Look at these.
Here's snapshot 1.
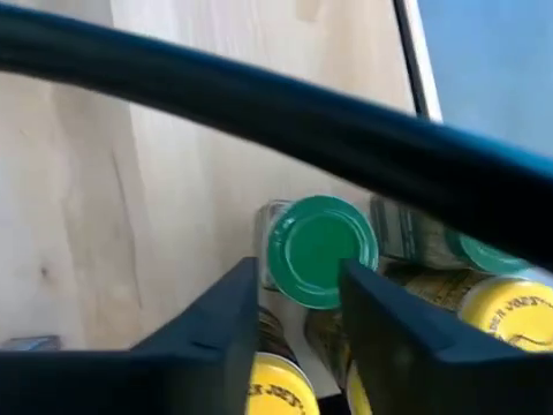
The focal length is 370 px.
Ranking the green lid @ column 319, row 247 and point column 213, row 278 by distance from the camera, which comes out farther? Point column 213, row 278, it's more distant.
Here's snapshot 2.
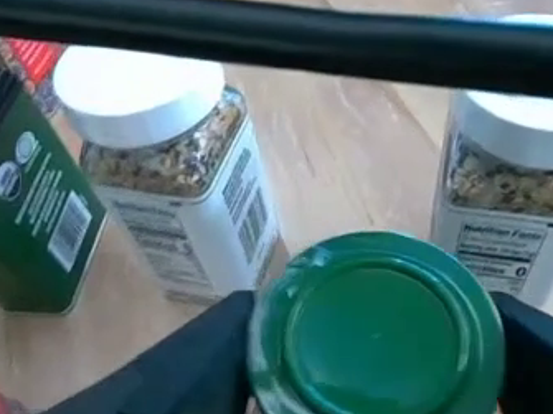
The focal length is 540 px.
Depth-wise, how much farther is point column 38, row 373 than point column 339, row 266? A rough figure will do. Depth difference is 125 millimeters.
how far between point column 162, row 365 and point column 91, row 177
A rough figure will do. Roughly 105 millimeters in a straight line.
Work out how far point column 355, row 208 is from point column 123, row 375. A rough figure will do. I get 183 millimeters.
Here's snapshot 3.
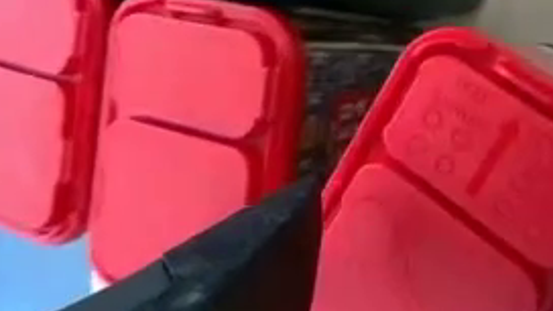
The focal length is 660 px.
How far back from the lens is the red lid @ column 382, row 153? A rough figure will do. The depth is 104 millimeters.
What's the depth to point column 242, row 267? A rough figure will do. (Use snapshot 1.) It's about 97 millimeters away.
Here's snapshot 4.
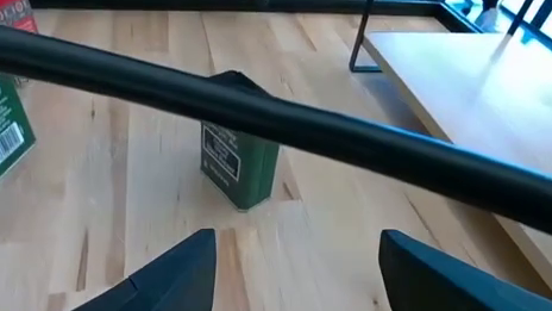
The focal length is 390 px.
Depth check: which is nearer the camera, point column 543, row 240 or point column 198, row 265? Point column 198, row 265 is nearer.
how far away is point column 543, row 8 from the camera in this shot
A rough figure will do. I'd say 2951 millimeters.
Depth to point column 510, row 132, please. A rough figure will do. About 326 millimeters.
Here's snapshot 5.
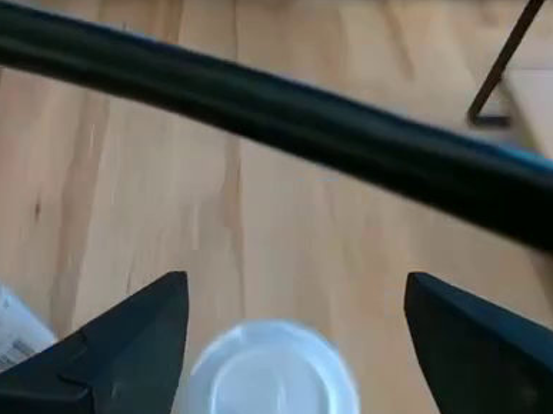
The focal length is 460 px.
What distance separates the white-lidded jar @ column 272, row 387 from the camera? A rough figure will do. Around 116 millimeters.
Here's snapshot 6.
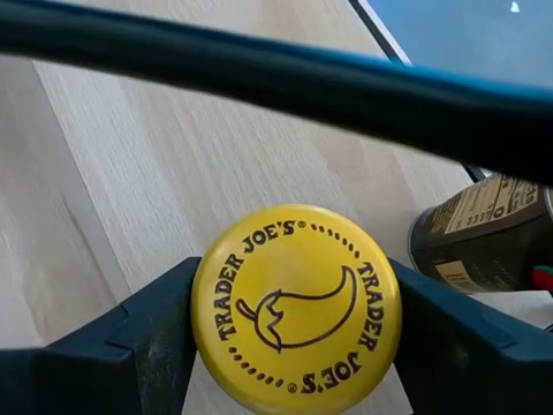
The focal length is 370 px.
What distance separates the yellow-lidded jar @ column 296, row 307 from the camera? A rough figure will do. I'd say 78 millimeters.
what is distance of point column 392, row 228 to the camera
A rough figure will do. Roughly 207 millimeters.
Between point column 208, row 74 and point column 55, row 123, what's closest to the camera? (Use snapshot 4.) Point column 55, row 123 is closer.
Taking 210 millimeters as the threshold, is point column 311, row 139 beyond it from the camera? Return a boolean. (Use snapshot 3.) False
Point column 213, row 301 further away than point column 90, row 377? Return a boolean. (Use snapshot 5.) True
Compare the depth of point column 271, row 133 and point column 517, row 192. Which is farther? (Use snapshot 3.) Point column 271, row 133, by depth.
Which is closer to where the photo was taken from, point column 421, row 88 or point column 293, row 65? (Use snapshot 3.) point column 421, row 88
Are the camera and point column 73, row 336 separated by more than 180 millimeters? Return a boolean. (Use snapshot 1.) True
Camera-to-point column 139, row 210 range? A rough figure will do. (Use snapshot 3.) Close to 138 millimeters.
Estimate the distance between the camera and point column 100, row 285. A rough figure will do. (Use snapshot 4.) Depth: 226 millimeters.
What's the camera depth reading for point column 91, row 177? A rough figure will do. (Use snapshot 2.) Roughly 165 millimeters.
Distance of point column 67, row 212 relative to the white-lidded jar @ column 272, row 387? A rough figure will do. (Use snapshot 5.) Roughly 195 millimeters in a straight line.
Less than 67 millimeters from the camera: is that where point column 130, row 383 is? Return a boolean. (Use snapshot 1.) True
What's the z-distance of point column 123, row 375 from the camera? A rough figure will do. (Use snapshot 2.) Depth: 70 millimeters.
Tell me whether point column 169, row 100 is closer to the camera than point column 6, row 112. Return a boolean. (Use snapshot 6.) True
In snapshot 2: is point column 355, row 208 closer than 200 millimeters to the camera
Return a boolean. False
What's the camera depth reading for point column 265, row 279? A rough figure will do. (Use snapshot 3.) Approximately 76 millimeters.
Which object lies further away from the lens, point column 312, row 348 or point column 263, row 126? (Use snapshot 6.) Looks like point column 263, row 126.
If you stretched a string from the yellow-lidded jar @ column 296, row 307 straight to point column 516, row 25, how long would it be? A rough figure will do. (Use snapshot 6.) 1678 millimeters or so.
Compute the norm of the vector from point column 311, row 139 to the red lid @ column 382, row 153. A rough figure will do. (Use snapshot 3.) roughly 26 millimeters
